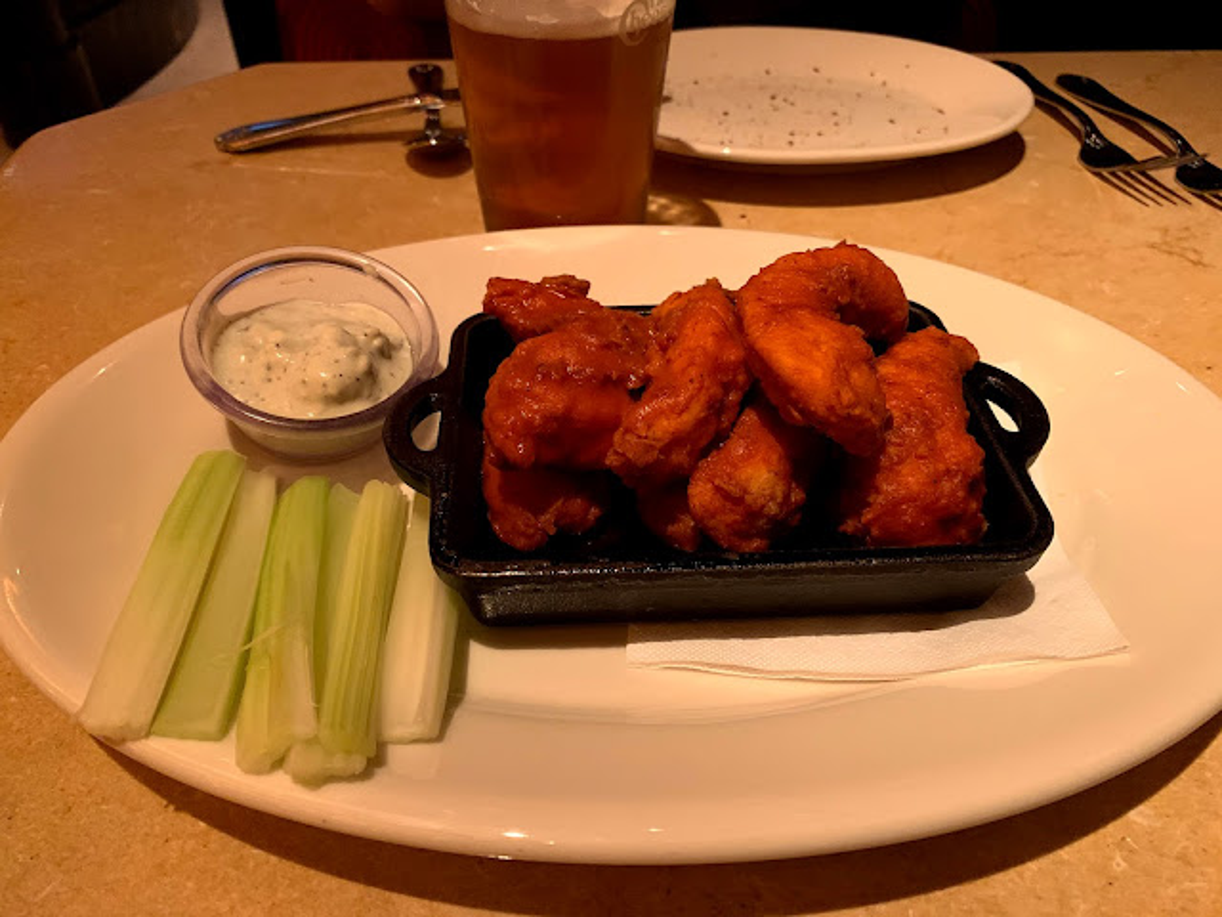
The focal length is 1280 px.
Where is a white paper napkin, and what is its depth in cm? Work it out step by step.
Position in the image: (900, 639)
Edge pixels: (629, 658), (1110, 619)
Apparent span = √((1110 − 629)² + (658 − 619)²) = 483 px
Real span ≈ 13.2 cm
Depth = focal length × real span ÷ apparent span = 1280 × 13.2 ÷ 483 = 35.0 cm
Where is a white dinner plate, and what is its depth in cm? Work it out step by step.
Position in the image: (829, 96)
Edge pixels: (665, 96), (1032, 100)
Apparent span = √((1032 − 665)² + (100 − 96)²) = 367 px
Real span ≈ 18.4 cm
Depth = focal length × real span ÷ apparent span = 1280 × 18.4 ÷ 367 = 64.2 cm
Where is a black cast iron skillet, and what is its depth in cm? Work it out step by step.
Position in the image: (705, 574)
Edge pixels: (396, 470), (1049, 539)
Apparent span = √((1049 − 396)² + (539 − 470)²) = 657 px
Real span ≈ 17.6 cm
Depth = focal length × real span ÷ apparent span = 1280 × 17.6 ÷ 657 = 34.3 cm
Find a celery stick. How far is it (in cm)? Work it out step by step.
Position in the image: (285, 633)
Edge pixels: (262, 770), (308, 476)
Apparent span = √((308 − 262)² + (770 − 476)²) = 298 px
Real span ≈ 7.7 cm
Depth = focal length × real span ÷ apparent span = 1280 × 7.7 ÷ 298 = 33.1 cm
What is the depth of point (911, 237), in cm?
57.1
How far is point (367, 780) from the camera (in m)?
0.306
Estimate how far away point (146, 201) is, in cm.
59.2
